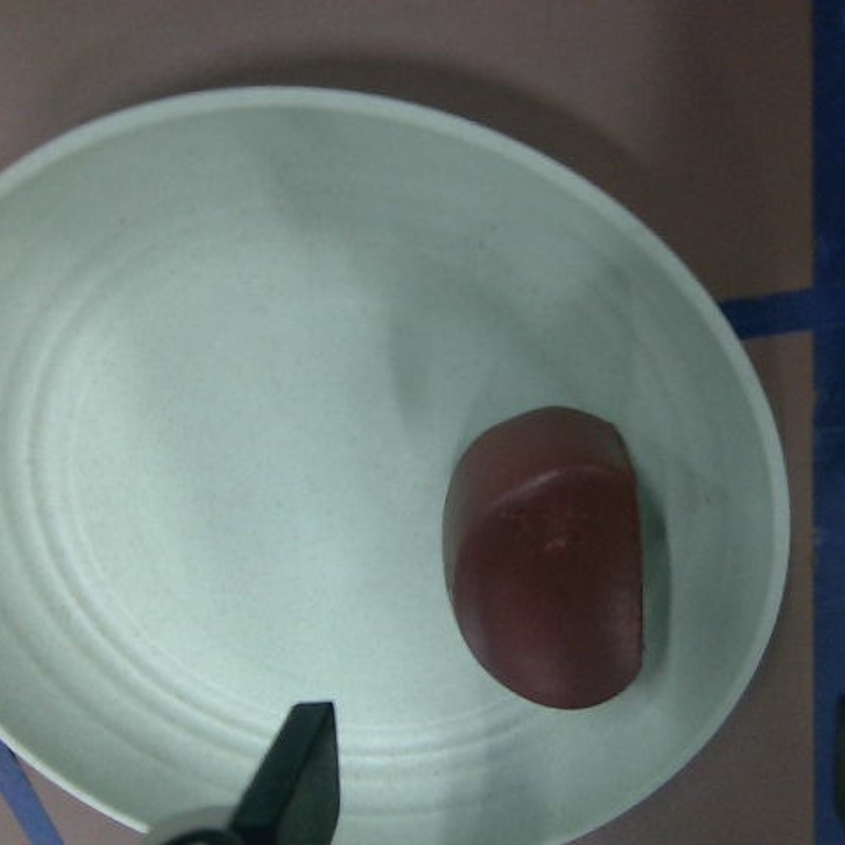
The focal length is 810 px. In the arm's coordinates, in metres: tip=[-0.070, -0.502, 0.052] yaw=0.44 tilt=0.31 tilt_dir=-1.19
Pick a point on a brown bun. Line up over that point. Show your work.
Brown bun: pixel (548, 553)
Where the gripper would land: (577, 676)
Gap right in the image: about -0.007 m
Gap up in the image: about 0.031 m
Image right, in the arm's axes = (cos(yaw), sin(yaw)) = (cos(0.44), sin(0.44)) = (0.905, 0.426)
Image up, in the arm's axes = (-sin(yaw), cos(yaw)) = (-0.426, 0.905)
Move = gap right * image right + gap up * image up = -0.007 * (0.905, 0.426) + 0.031 * (-0.426, 0.905) = (-0.020, 0.025) m
New position = tip + move = (-0.070, -0.502) + (-0.020, 0.025) = (-0.090, -0.477) m
Distance to move = sqrt((-0.020)^2 + 0.025^2) = 0.032 m
Lined up to begin with (within 0.02 m)? 0.032 >= 0.02, so no
